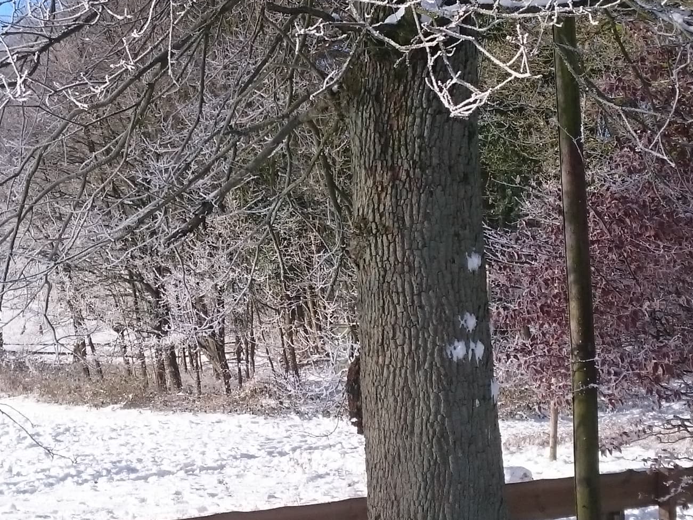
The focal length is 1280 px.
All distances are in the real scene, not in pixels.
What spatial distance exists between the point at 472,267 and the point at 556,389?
2.19 meters

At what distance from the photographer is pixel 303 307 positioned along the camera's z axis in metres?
20.6

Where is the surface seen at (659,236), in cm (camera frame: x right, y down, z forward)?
(172, -13, 722)

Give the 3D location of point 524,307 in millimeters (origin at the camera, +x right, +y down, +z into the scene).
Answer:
(1116, 297, 8177)

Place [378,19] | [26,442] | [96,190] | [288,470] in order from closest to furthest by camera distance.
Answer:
[378,19]
[96,190]
[288,470]
[26,442]

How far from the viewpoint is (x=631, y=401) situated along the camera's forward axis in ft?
25.9

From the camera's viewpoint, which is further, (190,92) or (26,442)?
(26,442)

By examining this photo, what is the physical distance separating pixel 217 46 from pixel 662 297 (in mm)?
6144

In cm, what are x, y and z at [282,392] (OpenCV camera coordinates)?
(-115, 233, 2271)

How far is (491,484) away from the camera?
5.88 meters

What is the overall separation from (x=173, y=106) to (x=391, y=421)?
5538 millimetres

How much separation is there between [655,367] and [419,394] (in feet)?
6.26

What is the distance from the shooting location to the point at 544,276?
8.20 m

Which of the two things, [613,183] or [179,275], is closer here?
[613,183]

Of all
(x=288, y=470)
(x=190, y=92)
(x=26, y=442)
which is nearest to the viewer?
(x=190, y=92)

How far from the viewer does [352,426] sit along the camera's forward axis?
18.2 meters

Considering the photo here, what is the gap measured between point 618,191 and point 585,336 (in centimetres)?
102

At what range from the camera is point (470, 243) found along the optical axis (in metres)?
5.95

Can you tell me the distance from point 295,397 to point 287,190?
14755 mm

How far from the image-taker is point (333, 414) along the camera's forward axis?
21.1m

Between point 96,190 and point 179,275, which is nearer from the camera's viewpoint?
point 96,190

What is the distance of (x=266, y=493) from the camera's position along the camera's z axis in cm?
1316

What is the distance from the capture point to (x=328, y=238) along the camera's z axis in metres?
15.2
